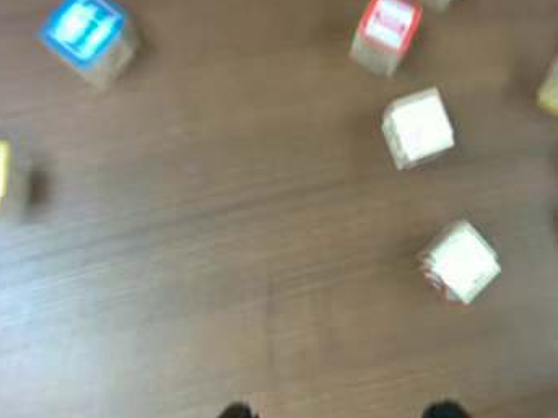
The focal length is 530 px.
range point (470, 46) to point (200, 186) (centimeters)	19.3
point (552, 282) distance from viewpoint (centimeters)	31.4
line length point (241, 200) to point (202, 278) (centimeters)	5.2
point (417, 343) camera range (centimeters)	31.0
